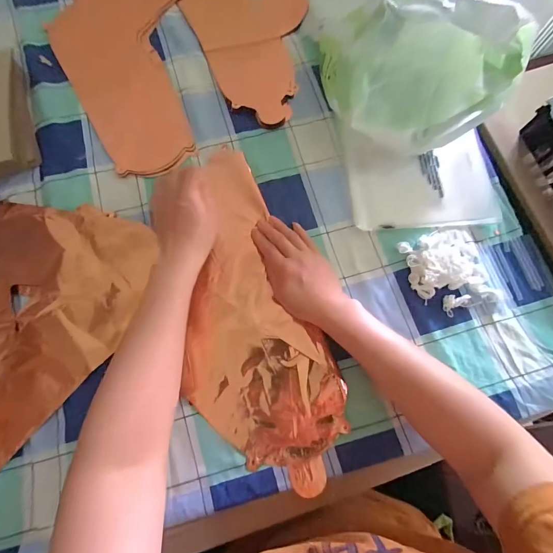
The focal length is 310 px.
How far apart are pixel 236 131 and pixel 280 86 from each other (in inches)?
4.16

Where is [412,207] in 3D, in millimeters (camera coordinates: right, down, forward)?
(191, -97, 440)

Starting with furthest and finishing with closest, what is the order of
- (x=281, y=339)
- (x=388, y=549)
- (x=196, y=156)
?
(x=196, y=156) > (x=281, y=339) > (x=388, y=549)

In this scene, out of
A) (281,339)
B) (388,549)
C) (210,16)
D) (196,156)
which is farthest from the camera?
(210,16)

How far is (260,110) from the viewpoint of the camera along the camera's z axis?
469mm

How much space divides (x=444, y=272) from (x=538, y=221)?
0.185 metres

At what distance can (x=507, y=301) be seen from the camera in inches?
16.43

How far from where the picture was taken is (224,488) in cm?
35.5

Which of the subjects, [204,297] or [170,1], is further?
[170,1]

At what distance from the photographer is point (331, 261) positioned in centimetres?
42.4

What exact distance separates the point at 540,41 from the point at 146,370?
2.290 m

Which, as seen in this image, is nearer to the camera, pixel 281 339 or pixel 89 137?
pixel 281 339

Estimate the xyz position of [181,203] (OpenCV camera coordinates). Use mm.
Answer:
(-109, -83, 354)

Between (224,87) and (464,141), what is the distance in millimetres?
378

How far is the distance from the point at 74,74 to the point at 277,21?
1.126 feet

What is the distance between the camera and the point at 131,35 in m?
0.508

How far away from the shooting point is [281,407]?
37.9 centimetres

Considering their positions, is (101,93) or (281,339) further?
(101,93)

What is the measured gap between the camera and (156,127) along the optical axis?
0.465 metres

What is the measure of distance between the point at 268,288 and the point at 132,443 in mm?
222

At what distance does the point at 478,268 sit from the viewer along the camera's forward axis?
1.378ft

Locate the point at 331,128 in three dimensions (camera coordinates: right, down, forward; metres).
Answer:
(0.083, -0.226, 0.471)

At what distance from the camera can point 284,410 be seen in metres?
0.377
